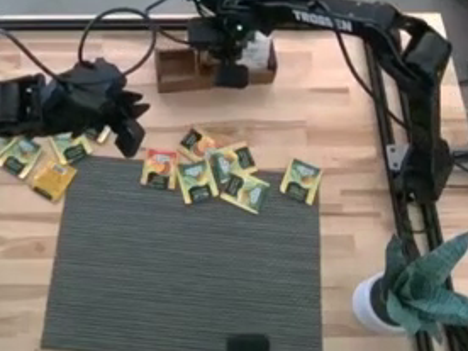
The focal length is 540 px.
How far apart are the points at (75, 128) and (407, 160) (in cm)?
55.7
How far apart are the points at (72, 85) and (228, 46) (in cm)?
36.3
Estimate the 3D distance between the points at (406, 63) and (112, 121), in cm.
42.9
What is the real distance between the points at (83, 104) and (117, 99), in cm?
18.3
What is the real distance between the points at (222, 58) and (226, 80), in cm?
4.7
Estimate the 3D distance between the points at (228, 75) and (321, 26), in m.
0.230
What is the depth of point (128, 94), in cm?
90.6
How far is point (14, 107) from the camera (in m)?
0.744
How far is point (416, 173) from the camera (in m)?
0.914
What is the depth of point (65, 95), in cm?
71.7
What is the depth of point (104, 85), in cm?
80.6
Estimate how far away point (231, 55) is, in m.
0.997
